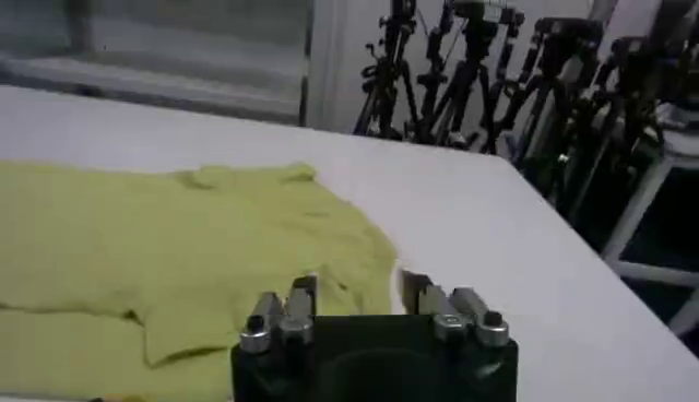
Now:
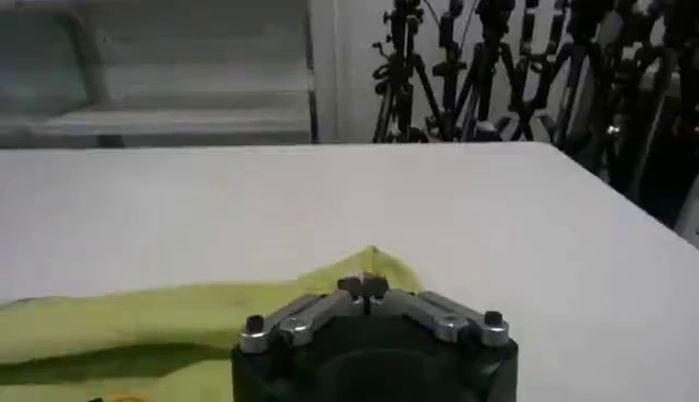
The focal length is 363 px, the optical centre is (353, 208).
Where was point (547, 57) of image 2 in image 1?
[519, 84]
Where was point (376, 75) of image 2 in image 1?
[364, 74]
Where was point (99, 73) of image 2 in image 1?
[87, 22]
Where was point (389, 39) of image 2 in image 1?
[381, 43]
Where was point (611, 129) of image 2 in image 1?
[561, 157]
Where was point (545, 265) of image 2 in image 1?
[481, 246]
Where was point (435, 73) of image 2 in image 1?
[418, 82]
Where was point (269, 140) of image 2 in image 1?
[253, 118]
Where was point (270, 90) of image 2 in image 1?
[261, 70]
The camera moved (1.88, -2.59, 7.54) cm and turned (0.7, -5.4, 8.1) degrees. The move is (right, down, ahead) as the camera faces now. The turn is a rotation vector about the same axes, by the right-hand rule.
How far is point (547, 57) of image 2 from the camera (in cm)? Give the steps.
Same point in image 1: (519, 84)
Lens distortion: small
Corrected for the turn = (519, 84) rotated by (-0.7, 5.4, -8.1) degrees = (541, 58)
Disparity in x = 541 − 547 = -6 px, too small to triangulate
Depth ≈ 117.9 cm
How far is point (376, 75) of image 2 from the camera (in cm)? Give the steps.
Same point in image 1: (364, 74)
Lens distortion: small
Corrected for the turn = (364, 74) rotated by (-0.7, 5.4, -8.1) degrees = (379, 76)
Disparity in x = 379 − 376 = 3 px, too small to triangulate
Depth ≈ 123.7 cm
